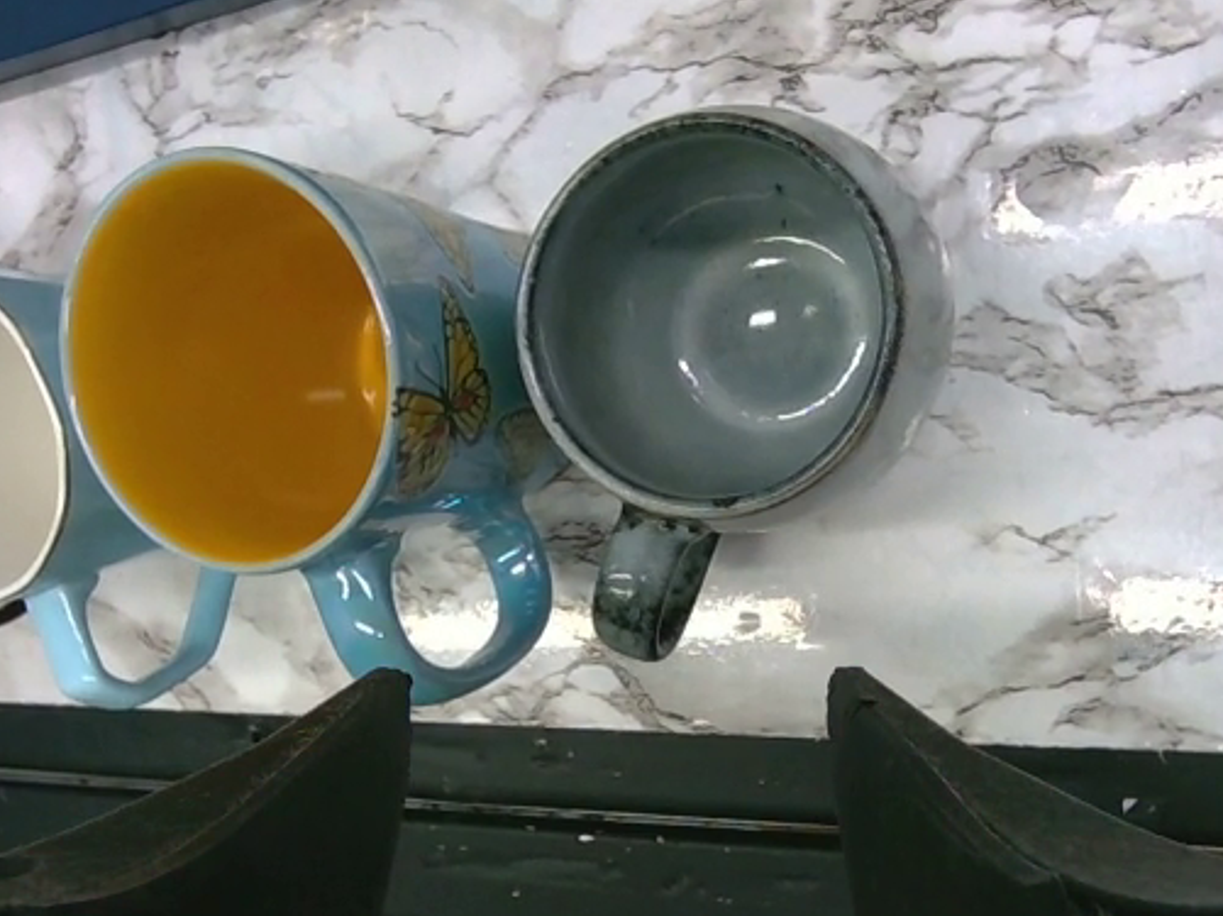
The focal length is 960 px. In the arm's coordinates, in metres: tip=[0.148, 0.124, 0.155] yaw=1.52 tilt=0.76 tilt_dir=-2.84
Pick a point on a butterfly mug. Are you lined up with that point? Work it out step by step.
Butterfly mug: at (294, 384)
Where the gripper would land, going straight down: (789, 553)
Gap right in the image ≈ -0.116 m
Gap up in the image ≈ 0.051 m
Image right, in the arm's axes = (cos(yaw), sin(yaw)) = (cos(1.52), sin(1.52)) = (0.051, 0.999)
Image up, in the arm's axes = (-sin(yaw), cos(yaw)) = (-0.999, 0.051)
Move = gap right * image right + gap up * image up = -0.116 * (0.051, 0.999) + 0.051 * (-0.999, 0.051) = (-0.057, -0.113) m
Target = tip + move = (0.148, 0.124) + (-0.057, -0.113) = (0.091, 0.011) m
Distance to move = sqrt((-0.057)^2 + (-0.113)^2) = 0.127 m
Lined up (within 0.02 m)? 0.127 >= 0.02, so no
